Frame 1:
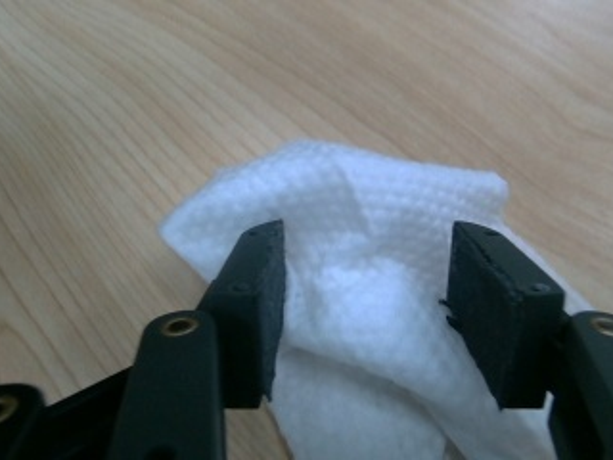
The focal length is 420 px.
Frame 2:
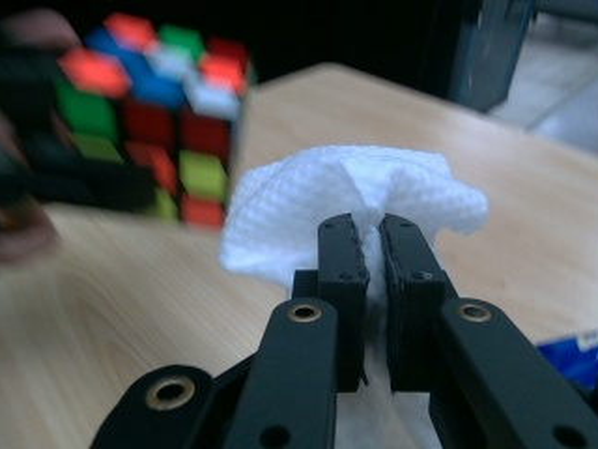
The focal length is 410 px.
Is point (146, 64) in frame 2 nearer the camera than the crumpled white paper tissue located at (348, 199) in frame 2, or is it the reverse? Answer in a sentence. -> The crumpled white paper tissue located at (348, 199) in frame 2 is closer.
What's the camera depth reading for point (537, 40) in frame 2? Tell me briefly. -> Depth: 287.1 cm.
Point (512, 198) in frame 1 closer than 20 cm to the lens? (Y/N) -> Y
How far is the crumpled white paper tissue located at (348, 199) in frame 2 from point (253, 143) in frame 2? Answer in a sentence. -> My estimate is 37.1 cm.
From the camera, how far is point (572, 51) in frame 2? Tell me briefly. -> Around 267.3 cm.
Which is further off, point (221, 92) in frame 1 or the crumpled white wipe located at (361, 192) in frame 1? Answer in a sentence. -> Point (221, 92) in frame 1 is further.
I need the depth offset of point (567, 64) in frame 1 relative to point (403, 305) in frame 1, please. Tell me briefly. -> By about 6.4 cm.
